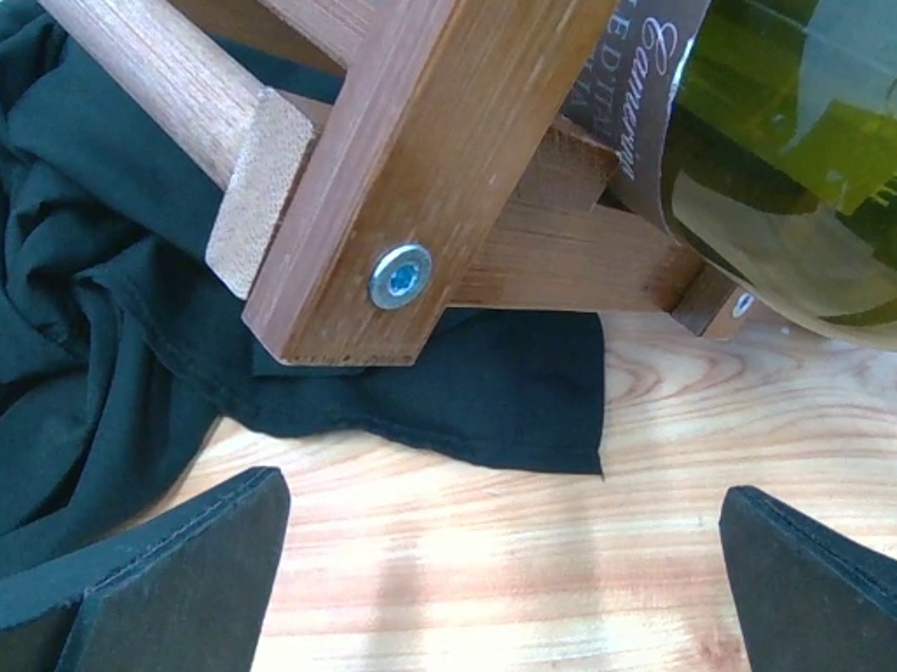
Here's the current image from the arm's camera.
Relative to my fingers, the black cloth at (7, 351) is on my left.
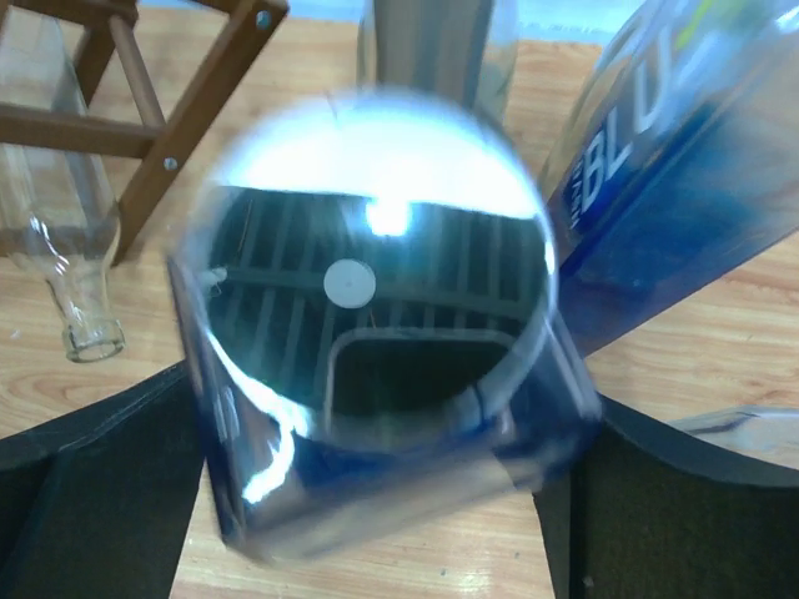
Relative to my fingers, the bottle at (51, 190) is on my left.
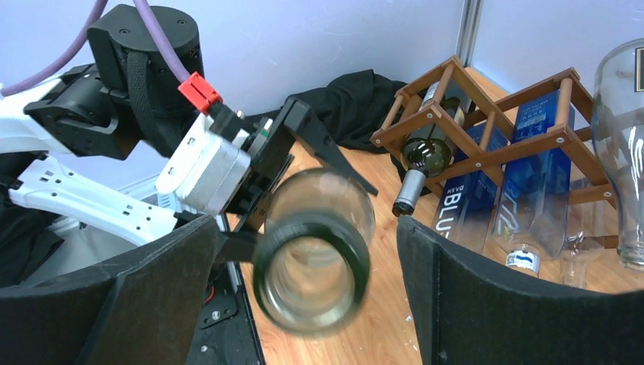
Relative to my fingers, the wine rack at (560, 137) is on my right.
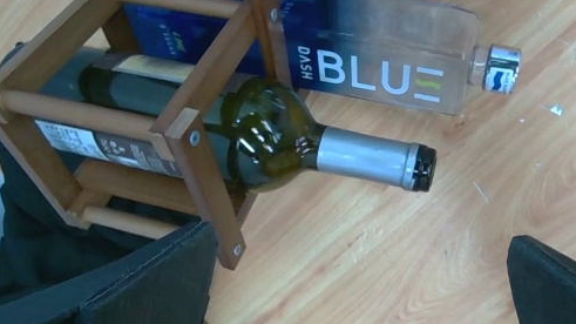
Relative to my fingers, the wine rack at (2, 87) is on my left.
